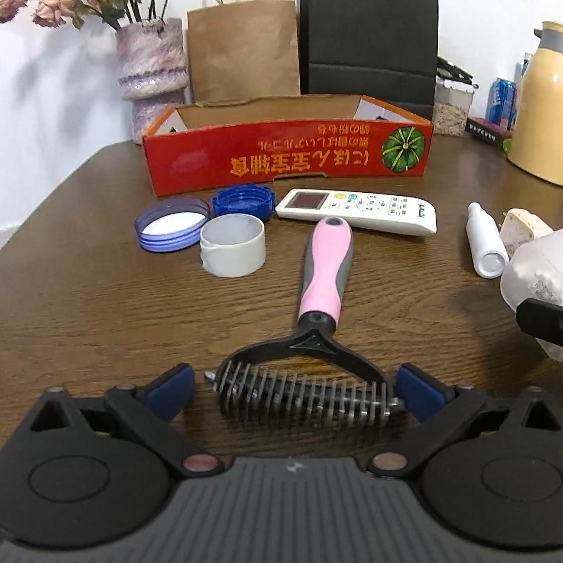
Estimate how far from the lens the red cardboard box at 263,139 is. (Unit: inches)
around 11.7 inches
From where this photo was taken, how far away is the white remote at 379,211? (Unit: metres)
around 0.244 metres
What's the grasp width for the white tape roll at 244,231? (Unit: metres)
around 0.043 metres
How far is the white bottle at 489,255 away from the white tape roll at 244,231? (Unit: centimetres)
around 17.8 centimetres
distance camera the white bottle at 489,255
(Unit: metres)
around 0.202 metres
